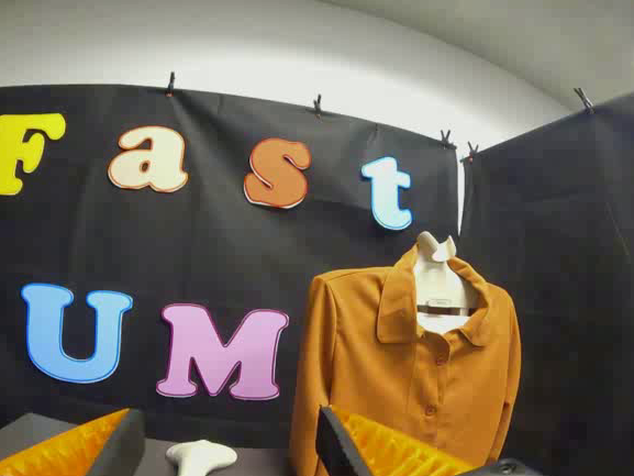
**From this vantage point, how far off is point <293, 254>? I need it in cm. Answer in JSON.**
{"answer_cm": 106.9}

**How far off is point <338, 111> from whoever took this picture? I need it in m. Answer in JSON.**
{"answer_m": 1.274}

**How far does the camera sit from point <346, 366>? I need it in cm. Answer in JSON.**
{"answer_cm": 48.7}

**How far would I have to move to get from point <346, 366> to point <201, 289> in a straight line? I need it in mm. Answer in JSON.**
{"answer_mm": 591}

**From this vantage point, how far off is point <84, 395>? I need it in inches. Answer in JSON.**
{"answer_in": 29.6}

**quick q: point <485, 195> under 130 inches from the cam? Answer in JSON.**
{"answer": true}

